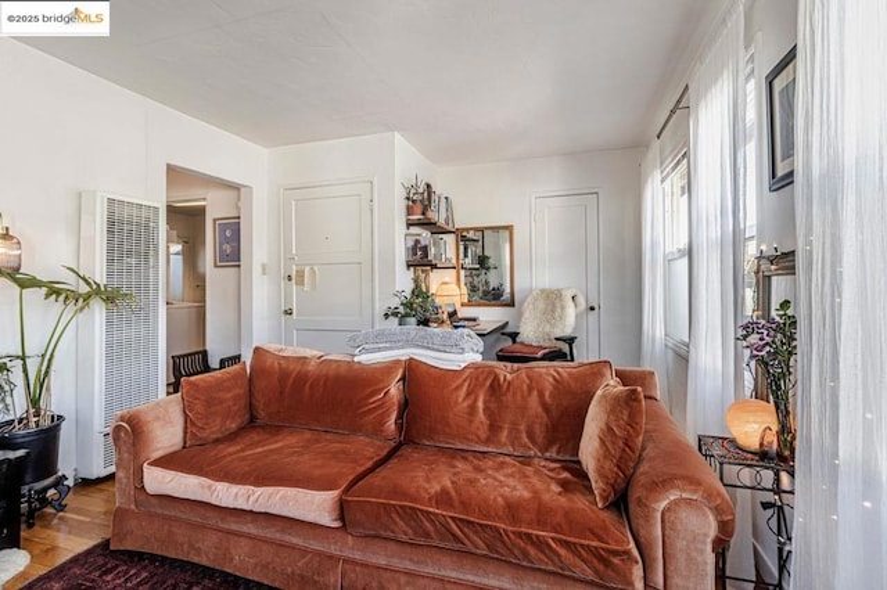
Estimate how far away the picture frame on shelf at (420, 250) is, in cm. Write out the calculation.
Edges: (418, 232), (418, 265)
Actual size ≈ 31.9 cm
Size in pixels = 265 - 232 = 33 px
Focal length ≈ 410 px
Depth = focal length · actual size / size in pixels = 410 · 31.9 / 33 = 396.3 cm
